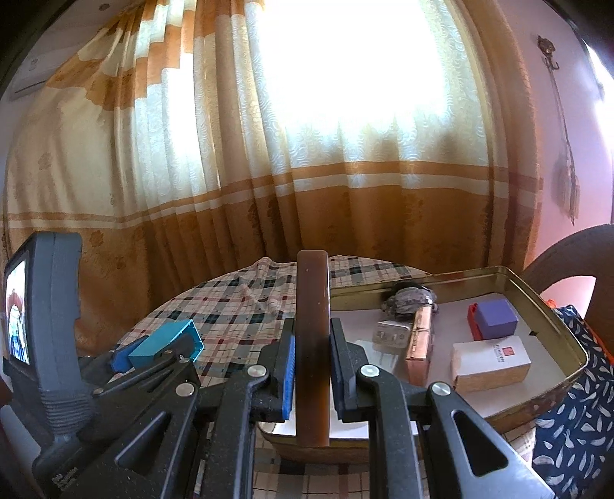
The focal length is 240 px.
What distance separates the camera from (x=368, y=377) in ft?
0.240

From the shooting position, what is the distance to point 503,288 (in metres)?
0.242

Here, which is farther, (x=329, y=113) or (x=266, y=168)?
(x=266, y=168)

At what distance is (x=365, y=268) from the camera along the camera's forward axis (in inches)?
16.77

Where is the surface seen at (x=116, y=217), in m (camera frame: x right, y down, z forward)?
(-1.007, -0.245, 0.907)

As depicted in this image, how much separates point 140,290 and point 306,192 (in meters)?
1.047

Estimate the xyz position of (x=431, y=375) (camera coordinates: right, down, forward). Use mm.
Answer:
(116, 106, 186)

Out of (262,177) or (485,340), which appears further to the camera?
(262,177)

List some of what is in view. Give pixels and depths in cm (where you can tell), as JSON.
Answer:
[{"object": "copper-coloured box", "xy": [420, 342], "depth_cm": 18.0}, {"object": "tin", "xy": [572, 346]}, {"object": "purple cube", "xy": [497, 319], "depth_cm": 16.9}, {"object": "adapter", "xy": [392, 334], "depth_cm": 20.7}, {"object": "brown wooden comb", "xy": [313, 338], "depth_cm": 10.3}, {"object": "dark patterned cloth", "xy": [572, 422]}]

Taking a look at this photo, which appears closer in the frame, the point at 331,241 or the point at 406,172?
the point at 406,172

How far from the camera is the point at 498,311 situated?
6.91 inches

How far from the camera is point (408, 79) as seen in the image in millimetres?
399

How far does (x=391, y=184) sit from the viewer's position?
543 mm

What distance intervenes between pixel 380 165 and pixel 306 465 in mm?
599

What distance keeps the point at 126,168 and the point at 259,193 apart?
930 mm

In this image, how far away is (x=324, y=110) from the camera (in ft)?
1.733

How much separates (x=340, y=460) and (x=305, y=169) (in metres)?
0.612

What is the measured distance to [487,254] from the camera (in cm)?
44.2
